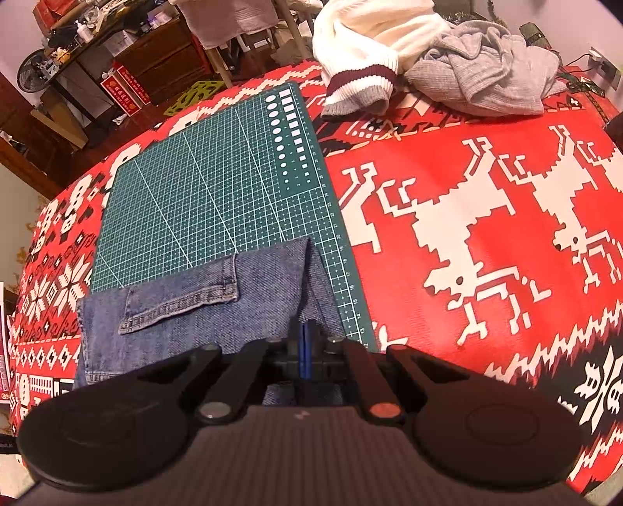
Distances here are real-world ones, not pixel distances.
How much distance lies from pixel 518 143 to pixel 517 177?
45mm

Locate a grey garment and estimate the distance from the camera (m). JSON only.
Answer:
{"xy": [487, 78], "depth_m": 0.178}

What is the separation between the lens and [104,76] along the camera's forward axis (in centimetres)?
138.1

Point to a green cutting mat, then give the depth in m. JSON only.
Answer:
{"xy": [214, 195], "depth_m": 0.274}

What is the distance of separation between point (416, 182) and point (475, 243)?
0.223 ft

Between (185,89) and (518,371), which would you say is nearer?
(518,371)

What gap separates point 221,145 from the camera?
308 mm

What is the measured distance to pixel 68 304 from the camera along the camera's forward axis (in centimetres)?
29.3

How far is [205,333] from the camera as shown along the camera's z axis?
17.9cm

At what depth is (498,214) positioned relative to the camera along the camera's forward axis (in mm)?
179

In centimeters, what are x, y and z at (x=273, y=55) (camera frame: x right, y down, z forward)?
(-14.2, -107.1, 127.9)

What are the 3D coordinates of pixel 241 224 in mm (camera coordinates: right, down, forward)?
(-51, -27, 247)

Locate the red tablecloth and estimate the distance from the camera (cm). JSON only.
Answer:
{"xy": [467, 195], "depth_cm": 19.3}

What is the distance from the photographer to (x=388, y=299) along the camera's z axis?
7.21 inches

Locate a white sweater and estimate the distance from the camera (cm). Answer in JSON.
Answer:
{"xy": [370, 39], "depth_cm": 21.7}

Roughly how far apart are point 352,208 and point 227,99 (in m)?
0.27

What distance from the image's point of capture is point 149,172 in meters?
0.34

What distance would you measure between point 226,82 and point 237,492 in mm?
1255

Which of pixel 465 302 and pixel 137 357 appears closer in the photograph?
pixel 465 302

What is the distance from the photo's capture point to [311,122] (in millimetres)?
278

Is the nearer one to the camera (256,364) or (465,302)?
(256,364)
